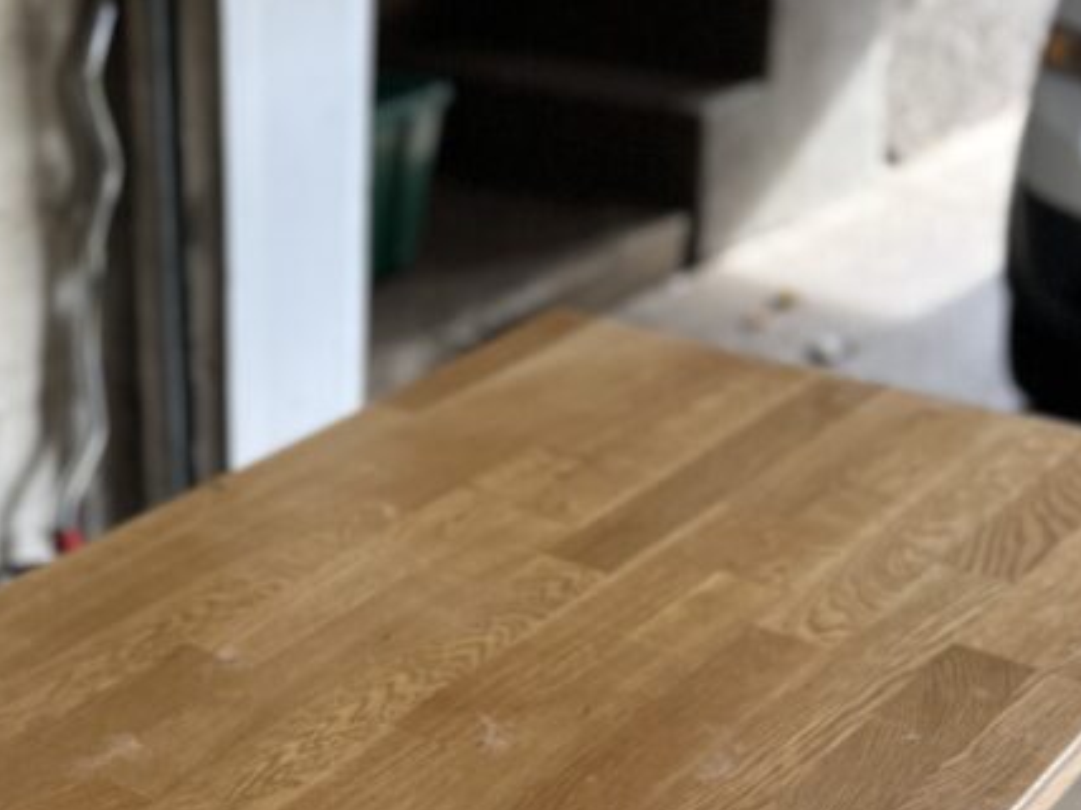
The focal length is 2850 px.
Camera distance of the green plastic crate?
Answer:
16.0 feet
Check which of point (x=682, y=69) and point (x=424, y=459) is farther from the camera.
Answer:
point (x=682, y=69)
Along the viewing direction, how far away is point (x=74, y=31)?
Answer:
12.9 feet
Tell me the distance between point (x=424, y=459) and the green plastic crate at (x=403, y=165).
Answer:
6.3 feet
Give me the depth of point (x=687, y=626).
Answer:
9.4 feet
